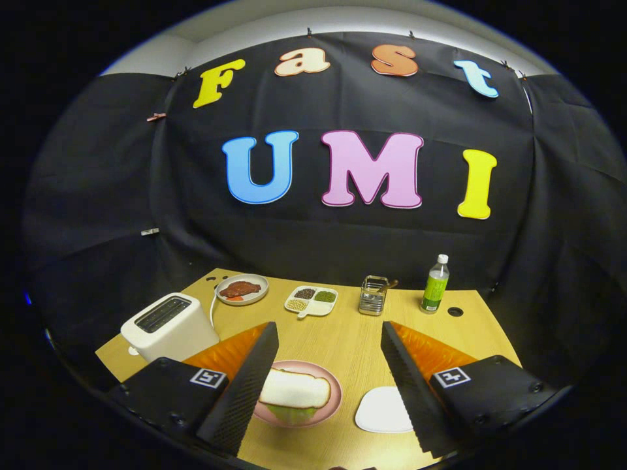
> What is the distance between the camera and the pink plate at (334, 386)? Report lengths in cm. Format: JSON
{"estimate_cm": 31.7}
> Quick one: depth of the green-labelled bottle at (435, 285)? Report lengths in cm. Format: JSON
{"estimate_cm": 52.1}
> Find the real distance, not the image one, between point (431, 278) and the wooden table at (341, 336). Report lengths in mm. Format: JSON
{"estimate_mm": 313}
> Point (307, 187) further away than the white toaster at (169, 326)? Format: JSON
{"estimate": true}
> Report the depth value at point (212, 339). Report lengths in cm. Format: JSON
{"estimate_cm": 42.4}
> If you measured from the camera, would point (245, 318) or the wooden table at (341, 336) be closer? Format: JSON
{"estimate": "wooden table at (341, 336)"}
